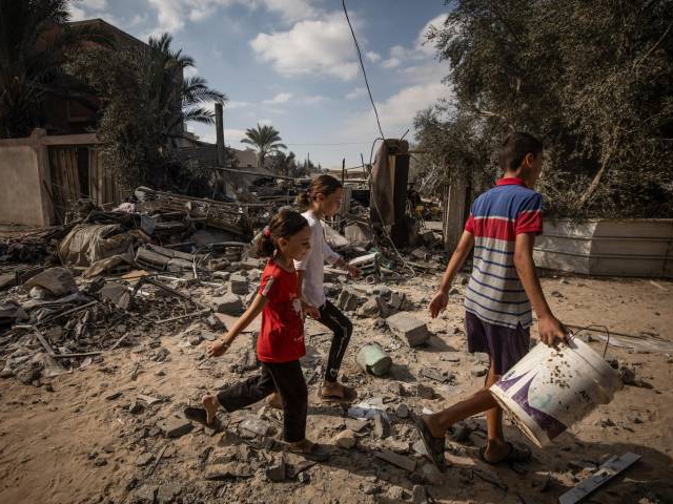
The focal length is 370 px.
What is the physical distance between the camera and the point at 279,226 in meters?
2.03

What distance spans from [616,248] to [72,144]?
1426cm

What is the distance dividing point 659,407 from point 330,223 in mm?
6721

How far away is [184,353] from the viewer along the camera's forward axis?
12.3 ft

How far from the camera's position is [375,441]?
2.53 m

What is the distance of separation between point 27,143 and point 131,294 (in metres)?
9.99

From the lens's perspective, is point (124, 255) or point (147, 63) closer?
point (124, 255)

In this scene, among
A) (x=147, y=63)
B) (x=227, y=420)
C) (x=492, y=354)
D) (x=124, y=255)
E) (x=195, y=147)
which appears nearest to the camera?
(x=492, y=354)

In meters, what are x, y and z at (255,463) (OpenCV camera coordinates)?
(-0.51, 1.32, 2.26)

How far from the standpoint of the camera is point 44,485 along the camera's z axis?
6.72ft

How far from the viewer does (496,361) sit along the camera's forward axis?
2.15 m

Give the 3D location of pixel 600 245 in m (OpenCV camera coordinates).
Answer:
(4.88, -0.13, 7.19)

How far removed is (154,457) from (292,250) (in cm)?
161

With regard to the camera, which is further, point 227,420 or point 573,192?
point 573,192

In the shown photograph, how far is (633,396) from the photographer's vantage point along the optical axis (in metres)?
3.27

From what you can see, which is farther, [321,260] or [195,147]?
[195,147]

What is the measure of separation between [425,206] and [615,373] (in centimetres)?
1309

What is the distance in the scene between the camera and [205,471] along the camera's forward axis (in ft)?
7.16

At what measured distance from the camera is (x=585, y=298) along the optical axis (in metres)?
6.07

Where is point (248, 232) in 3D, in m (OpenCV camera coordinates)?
(-2.17, -0.47, 8.92)

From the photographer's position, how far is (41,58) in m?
13.3

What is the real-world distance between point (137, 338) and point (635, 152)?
8514 millimetres

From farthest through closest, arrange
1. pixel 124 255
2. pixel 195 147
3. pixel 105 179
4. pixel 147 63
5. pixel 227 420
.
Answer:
pixel 195 147, pixel 147 63, pixel 105 179, pixel 124 255, pixel 227 420
